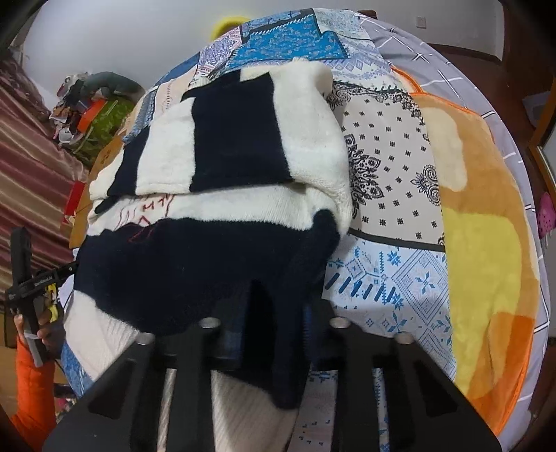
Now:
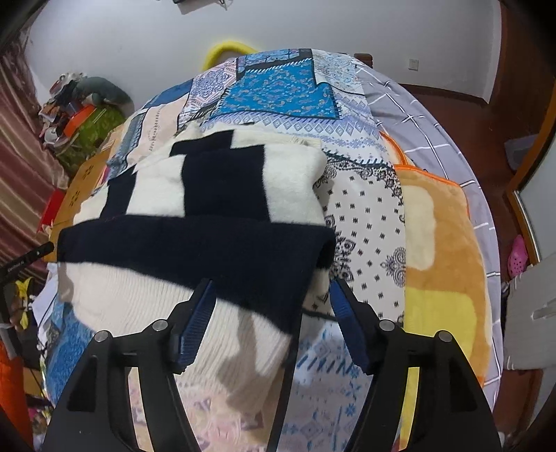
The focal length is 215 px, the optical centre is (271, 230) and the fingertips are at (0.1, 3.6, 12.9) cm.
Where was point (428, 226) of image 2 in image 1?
[454, 145]
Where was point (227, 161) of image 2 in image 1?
[236, 90]
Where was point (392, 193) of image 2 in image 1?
[411, 114]
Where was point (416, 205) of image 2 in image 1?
[438, 125]
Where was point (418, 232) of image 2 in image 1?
[445, 151]
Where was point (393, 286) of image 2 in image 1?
[428, 204]
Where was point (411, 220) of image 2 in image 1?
[436, 139]
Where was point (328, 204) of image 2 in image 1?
[346, 124]
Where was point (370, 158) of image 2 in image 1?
[383, 85]
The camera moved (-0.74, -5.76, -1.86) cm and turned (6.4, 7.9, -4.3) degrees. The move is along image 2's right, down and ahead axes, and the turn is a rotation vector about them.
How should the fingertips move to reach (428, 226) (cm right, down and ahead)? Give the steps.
In image 1: (454, 145)
Lens distortion: too large to triangulate
Depth ≈ 22.4 cm
Right of the camera ≈ 20.2 cm
Down from the camera ≈ -0.5 cm
From the fingertips = (right, down, depth) - fingertips = (20.2, -0.5, 22.4) - (0.1, 3.6, 12.9) = (20.1, -4.1, 9.5) cm
Would the fingertips close on that exact spot? no
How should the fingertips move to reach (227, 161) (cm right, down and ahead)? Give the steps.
In image 1: (236, 90)
Lens distortion: too large to triangulate
Depth ≈ 22.6 cm
Right of the camera ≈ -4.9 cm
Down from the camera ≈ -7.7 cm
From the fingertips = (right, down, depth) - fingertips = (-4.9, -7.7, 22.6) - (0.1, 3.6, 12.9) = (-5.0, -11.3, 9.7) cm
Would the fingertips close on that exact spot? no
